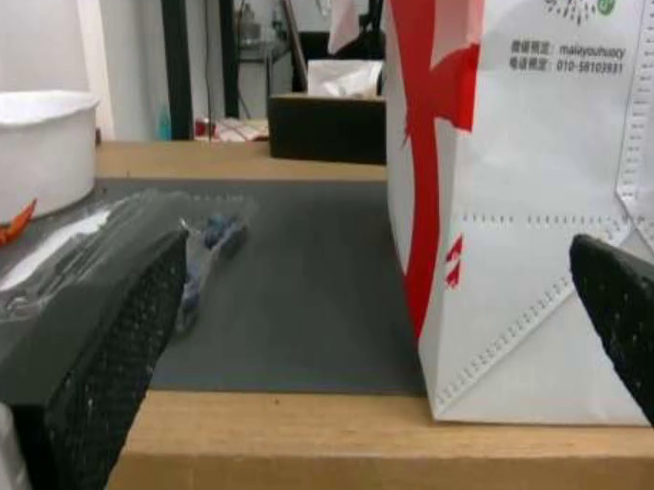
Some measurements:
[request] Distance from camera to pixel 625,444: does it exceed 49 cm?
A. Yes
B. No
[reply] B
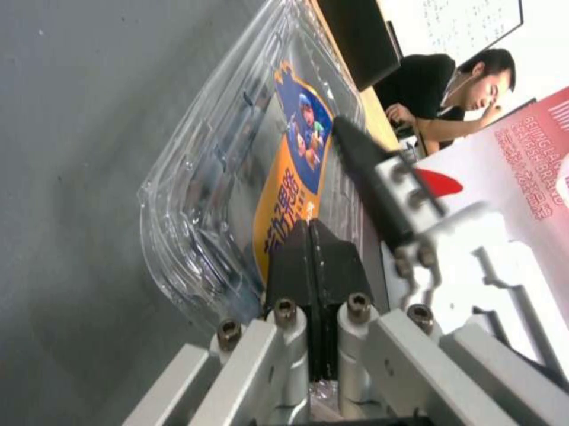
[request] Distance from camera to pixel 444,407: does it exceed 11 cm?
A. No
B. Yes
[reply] A
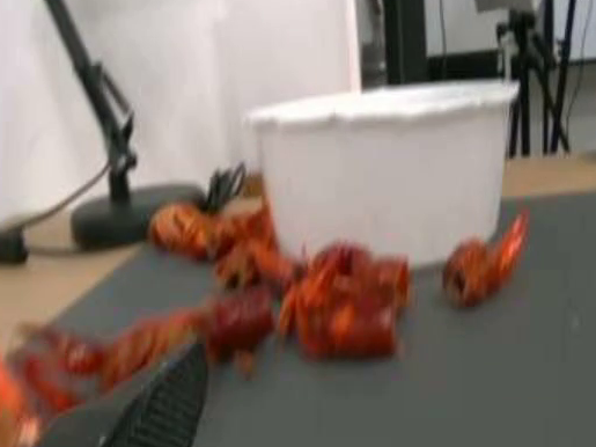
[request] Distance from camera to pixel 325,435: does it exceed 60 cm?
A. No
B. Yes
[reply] A
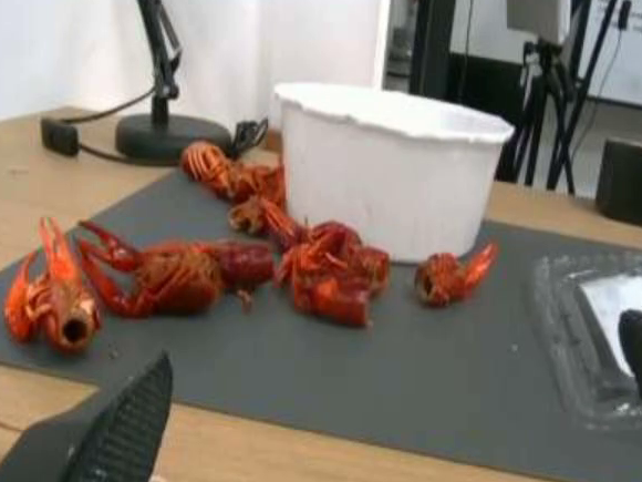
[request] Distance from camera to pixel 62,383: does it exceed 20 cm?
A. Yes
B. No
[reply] A
